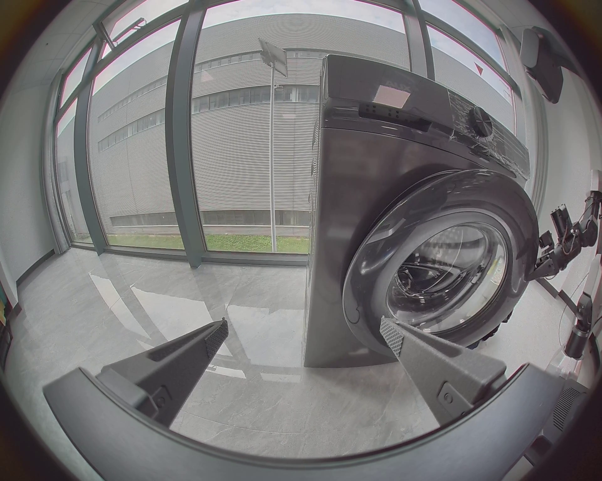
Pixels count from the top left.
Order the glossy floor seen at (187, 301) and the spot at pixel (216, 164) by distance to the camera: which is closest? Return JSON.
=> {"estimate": "glossy floor seen at (187, 301)"}
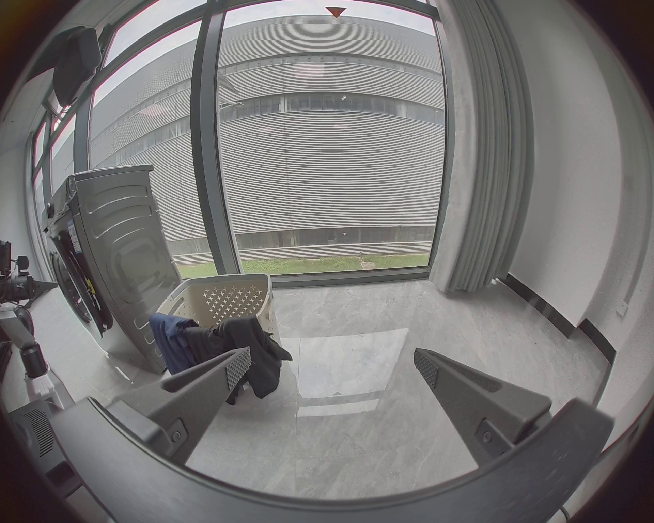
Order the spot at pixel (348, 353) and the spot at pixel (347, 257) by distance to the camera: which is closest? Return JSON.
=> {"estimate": "spot at pixel (348, 353)"}
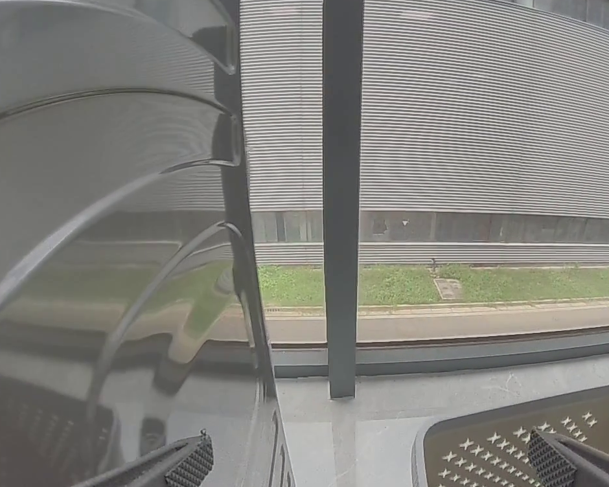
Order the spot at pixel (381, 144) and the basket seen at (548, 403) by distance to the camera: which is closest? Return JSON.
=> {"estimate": "basket seen at (548, 403)"}
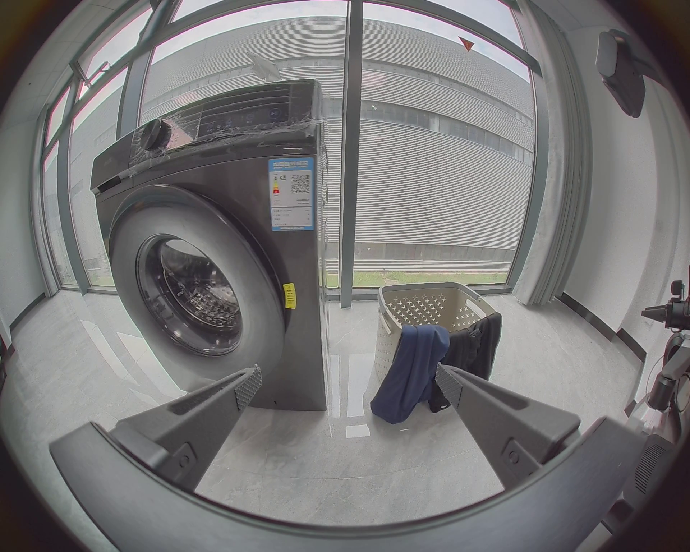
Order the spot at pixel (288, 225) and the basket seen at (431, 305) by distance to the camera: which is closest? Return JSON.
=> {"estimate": "spot at pixel (288, 225)"}
